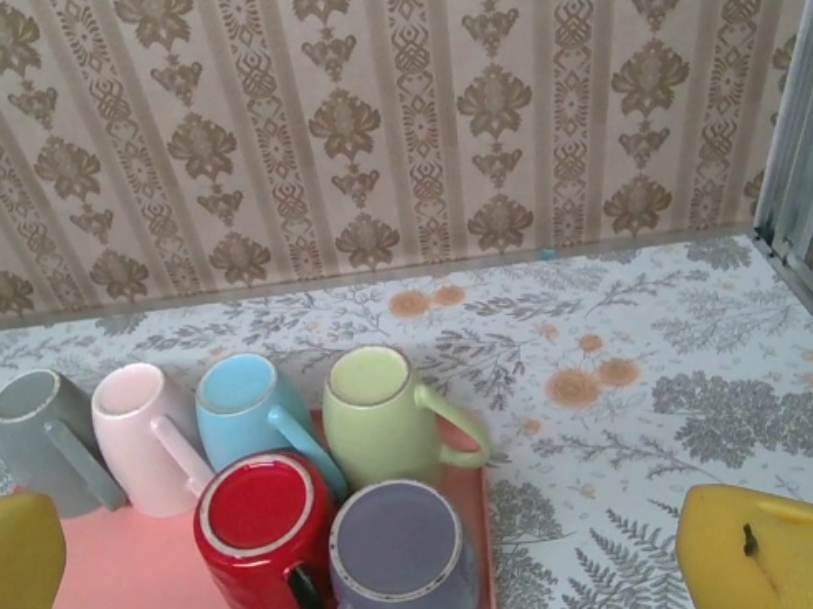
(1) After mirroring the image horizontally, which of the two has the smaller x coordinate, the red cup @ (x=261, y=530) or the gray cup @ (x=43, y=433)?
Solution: the red cup
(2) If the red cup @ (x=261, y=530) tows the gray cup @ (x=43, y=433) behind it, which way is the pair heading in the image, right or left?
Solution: right
